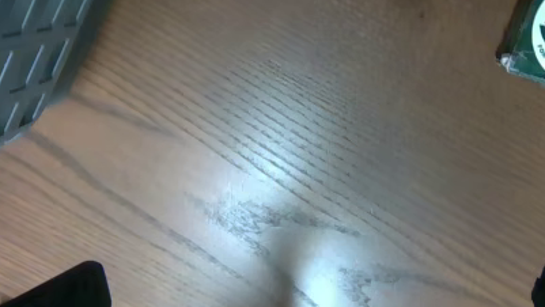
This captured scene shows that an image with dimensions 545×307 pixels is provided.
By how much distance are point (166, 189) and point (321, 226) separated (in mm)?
113

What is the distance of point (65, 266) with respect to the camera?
1.206ft

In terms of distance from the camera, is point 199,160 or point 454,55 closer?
point 454,55

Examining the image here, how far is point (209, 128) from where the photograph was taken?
0.995ft

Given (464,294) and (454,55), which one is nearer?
(454,55)

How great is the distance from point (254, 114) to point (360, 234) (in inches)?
4.28

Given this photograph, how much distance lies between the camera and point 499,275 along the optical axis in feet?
0.940

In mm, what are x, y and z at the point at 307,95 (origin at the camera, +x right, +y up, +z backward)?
(23, 37, -280)

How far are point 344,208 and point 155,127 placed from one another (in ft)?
0.462

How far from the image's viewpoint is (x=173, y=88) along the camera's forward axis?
0.301 m

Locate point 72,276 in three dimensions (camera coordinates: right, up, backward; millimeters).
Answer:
(-39, -24, -92)

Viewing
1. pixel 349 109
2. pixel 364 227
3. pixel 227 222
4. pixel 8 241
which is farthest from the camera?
pixel 8 241

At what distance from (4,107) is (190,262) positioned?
0.164 metres

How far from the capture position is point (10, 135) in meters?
0.267

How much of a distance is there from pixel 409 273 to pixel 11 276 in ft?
1.040

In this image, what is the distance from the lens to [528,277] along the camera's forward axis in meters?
0.282

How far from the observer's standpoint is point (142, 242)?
34.4cm

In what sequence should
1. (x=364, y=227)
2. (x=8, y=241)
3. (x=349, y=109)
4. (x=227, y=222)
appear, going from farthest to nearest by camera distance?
(x=8, y=241) > (x=227, y=222) > (x=364, y=227) > (x=349, y=109)

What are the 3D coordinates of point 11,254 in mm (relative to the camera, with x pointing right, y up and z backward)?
(-207, -80, -376)

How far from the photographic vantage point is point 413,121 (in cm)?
26.9

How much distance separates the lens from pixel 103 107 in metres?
0.317

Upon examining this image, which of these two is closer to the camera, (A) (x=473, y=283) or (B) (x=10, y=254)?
(A) (x=473, y=283)

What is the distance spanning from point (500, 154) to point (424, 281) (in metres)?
0.103
